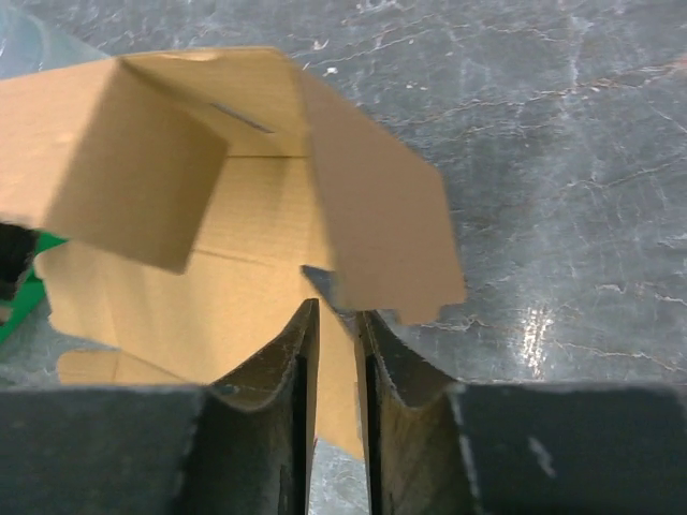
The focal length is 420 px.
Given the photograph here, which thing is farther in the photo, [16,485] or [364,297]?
[364,297]

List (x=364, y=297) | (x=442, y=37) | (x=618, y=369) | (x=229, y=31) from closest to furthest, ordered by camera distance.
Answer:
1. (x=364, y=297)
2. (x=618, y=369)
3. (x=442, y=37)
4. (x=229, y=31)

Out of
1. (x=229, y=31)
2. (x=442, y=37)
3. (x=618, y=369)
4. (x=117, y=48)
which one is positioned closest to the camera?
(x=618, y=369)

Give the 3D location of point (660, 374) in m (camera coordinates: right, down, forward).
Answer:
(0.191, 0.070, 0.248)

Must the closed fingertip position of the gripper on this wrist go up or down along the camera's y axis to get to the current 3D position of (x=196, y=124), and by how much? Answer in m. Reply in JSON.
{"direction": "up", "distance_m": 0.059}

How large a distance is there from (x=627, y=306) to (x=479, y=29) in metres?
0.21

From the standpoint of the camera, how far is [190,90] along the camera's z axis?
119 millimetres

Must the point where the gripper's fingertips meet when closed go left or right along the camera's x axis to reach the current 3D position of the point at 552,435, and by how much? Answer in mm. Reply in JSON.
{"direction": "right", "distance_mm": 18}

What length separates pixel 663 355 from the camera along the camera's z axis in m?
0.25

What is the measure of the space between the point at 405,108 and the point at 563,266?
15.3 centimetres

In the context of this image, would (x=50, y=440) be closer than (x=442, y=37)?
Yes

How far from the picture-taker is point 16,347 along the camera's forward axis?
0.45 m

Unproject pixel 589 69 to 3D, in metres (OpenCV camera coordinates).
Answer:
(0.157, -0.120, 0.263)

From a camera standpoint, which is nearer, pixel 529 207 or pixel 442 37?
pixel 529 207

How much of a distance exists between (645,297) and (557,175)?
9.1cm

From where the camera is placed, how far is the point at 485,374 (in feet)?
0.93

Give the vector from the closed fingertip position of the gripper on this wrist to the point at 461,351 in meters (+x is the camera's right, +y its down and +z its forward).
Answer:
(0.085, 0.046, 0.140)

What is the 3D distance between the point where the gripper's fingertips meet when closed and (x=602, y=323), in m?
0.20

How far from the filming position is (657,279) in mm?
249

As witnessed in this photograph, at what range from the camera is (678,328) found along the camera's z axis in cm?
24.5

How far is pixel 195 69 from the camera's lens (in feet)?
0.35

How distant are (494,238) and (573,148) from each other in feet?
0.24

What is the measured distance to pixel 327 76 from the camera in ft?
1.07

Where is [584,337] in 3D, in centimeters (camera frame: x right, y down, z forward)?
(15.3, 5.0, 26.3)

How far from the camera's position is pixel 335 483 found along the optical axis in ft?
1.05

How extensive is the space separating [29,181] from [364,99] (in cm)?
25.1

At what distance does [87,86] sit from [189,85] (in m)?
0.03
